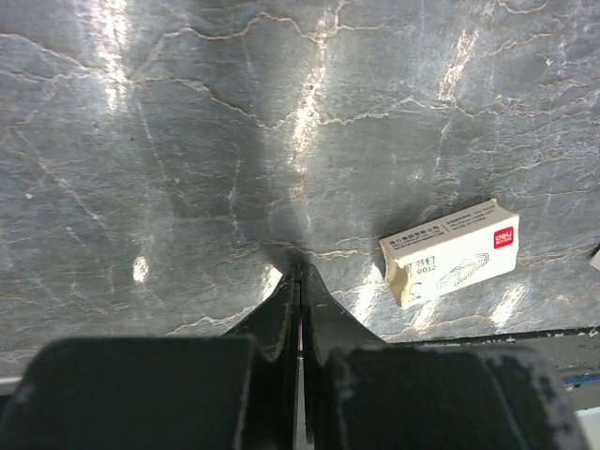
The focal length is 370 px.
Query: Need the farther of the point at x=422, y=232 and the point at x=43, y=116 from the camera.
Result: The point at x=422, y=232
Query: Need the farther of the point at x=138, y=297 and the point at x=0, y=150 from the camera.
Result: The point at x=138, y=297
Query: Need the farther of the point at x=422, y=95 and the point at x=43, y=42 from the camera.
Result: The point at x=422, y=95
Query: From this vantage point, how far off is the point at x=218, y=67?
Result: Approximately 99 mm
Query: Find the distance between the point at x=0, y=150 and the point at x=218, y=67.
Result: Approximately 64 mm
